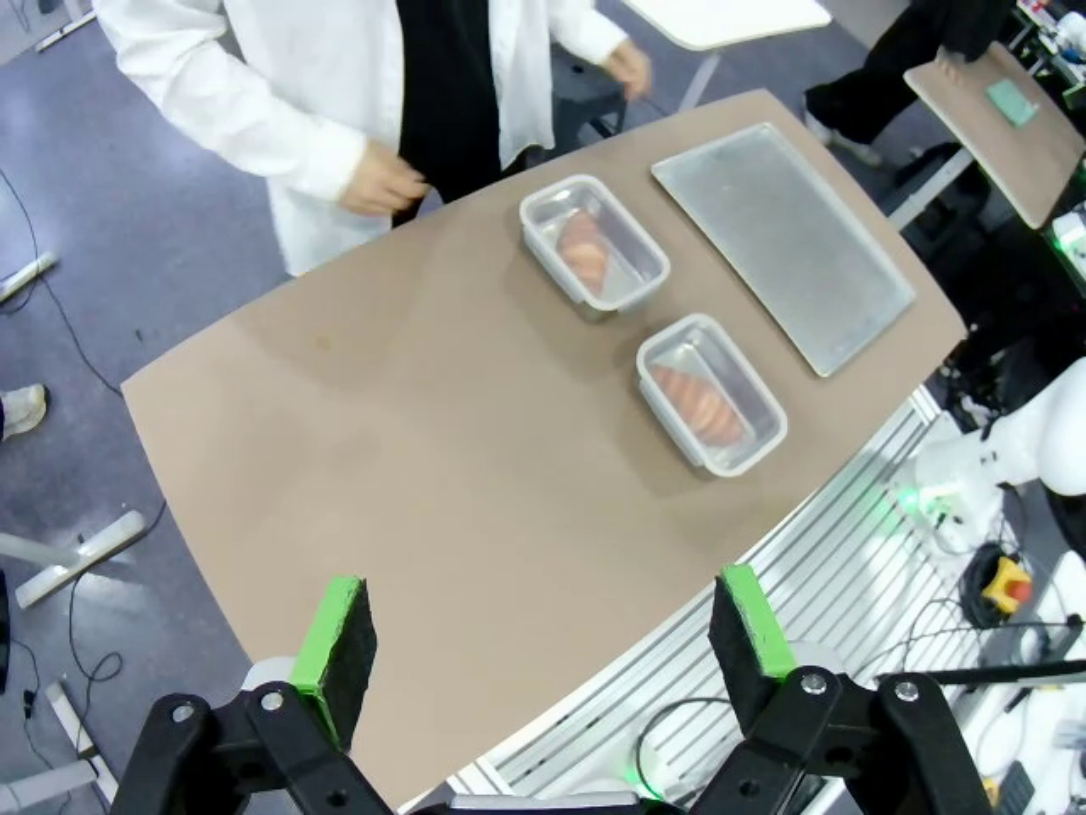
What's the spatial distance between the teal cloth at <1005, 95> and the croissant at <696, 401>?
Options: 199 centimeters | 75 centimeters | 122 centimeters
199 centimeters
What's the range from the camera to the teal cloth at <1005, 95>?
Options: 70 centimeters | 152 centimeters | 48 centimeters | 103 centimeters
152 centimeters
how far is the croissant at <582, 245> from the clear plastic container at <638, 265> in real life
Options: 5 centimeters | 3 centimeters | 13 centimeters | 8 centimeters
8 centimeters
